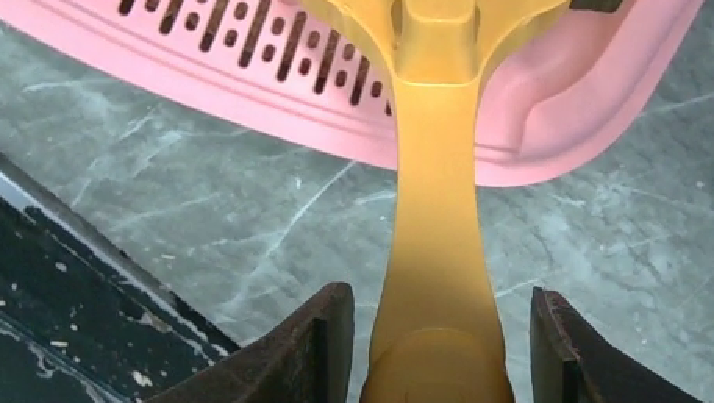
### Tell me: point 13,35 or point 614,85, which is nearer the camera?
point 614,85

### Tell me: point 283,241 or point 521,75, which is nearer the camera?
point 521,75

### What's the as-the-crow-flies distance from point 283,241 to point 614,85? Say it as you would aloud.
nineteen centimetres

### how far away is point 558,211 from the camera in this shot
Say it as you would aloud.
thirty-five centimetres

### What's the depth of point 330,214 in this frame? Say it as you would aloud.
thirty-five centimetres

### Along the viewing direction, how far away is point 71,127? Say it as you would aloud.
thirty-three centimetres

